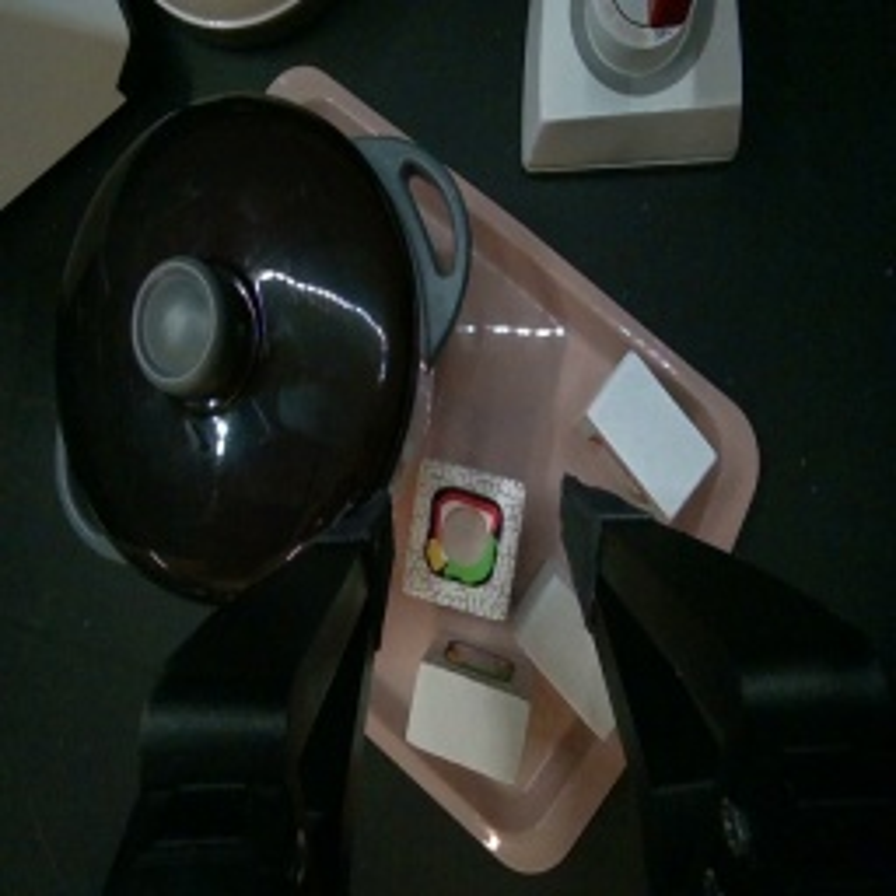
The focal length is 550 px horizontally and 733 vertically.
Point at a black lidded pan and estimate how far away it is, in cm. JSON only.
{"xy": [229, 334], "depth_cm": 13.8}
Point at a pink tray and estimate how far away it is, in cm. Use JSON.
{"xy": [719, 495], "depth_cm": 19.6}
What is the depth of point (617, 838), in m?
0.206
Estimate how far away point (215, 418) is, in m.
0.152
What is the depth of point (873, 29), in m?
0.201
